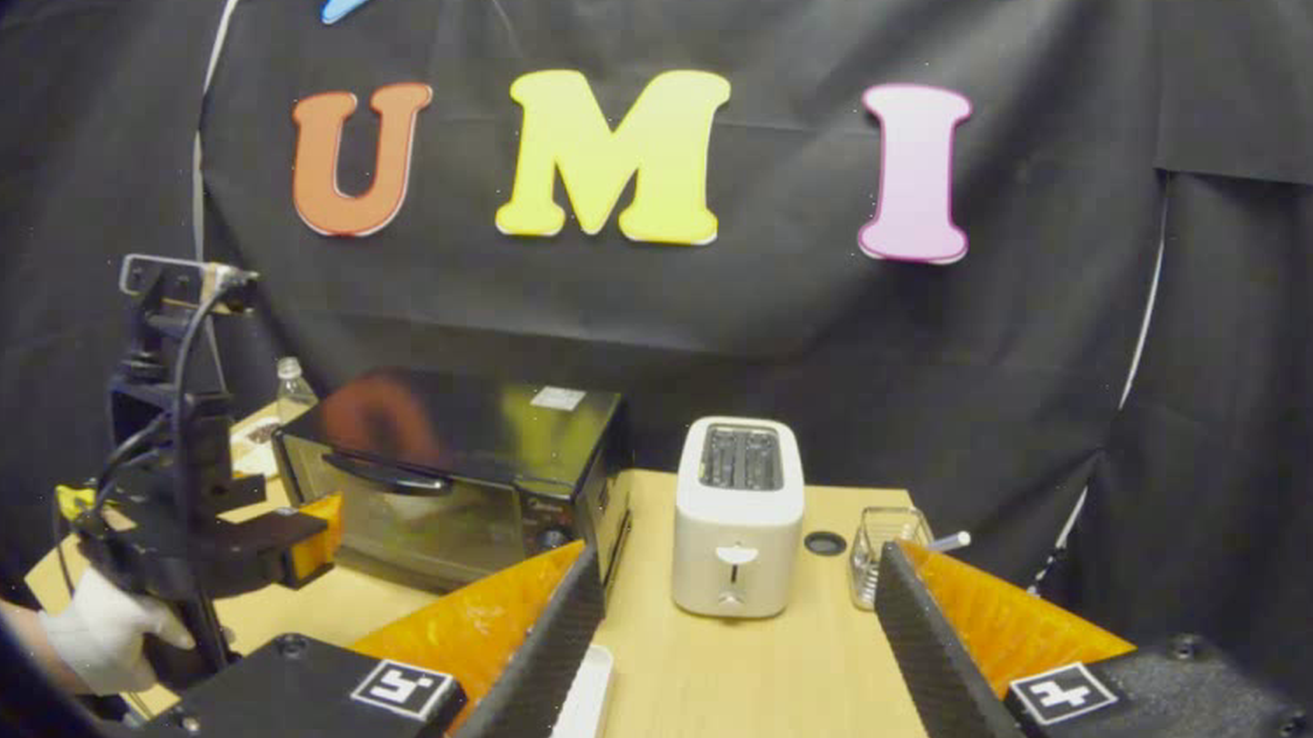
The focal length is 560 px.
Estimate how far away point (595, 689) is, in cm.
39.5
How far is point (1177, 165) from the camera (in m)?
0.634
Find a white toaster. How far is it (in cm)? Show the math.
Location: (738, 509)
Opposite edges: (675, 514), (802, 520)
Apparent size = √((802 − 675)² + (520 − 514)²) = 127 px
Real size ≈ 11.9 cm
Distance from the camera = focal length × real size / apparent size = 560 × 11.9 / 127 = 52.5 cm
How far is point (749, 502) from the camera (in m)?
0.499
